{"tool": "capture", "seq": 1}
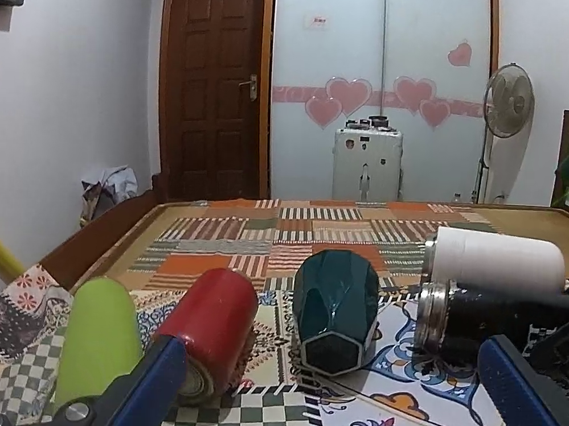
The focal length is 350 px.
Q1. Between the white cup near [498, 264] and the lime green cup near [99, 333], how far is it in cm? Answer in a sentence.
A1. The straight-line distance between the lime green cup near [99, 333] and the white cup near [498, 264] is 31.5 centimetres.

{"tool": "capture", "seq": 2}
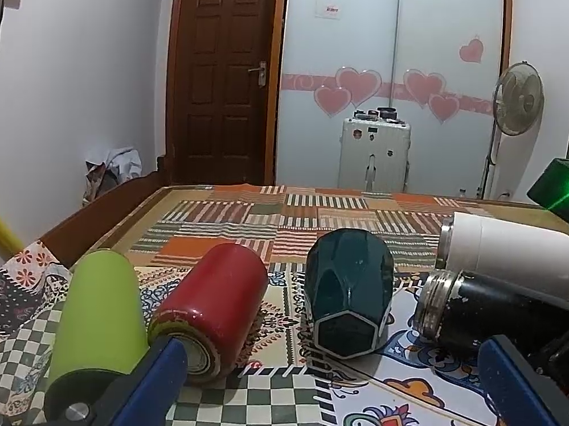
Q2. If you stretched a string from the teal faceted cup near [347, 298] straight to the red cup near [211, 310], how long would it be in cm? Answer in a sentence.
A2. Going straight from the teal faceted cup near [347, 298] to the red cup near [211, 310] covers 8.6 centimetres.

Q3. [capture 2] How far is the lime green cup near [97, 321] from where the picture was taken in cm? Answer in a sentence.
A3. The distance between the lens and the lime green cup near [97, 321] is 15.8 centimetres.

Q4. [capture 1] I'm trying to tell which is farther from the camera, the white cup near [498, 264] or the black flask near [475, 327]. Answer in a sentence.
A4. In terms of distance to the camera, between the white cup near [498, 264] and the black flask near [475, 327] the larger belongs to the white cup.

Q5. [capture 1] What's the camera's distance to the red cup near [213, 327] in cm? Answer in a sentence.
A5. In camera coordinates, the red cup near [213, 327] has a depth of 21.8 centimetres.

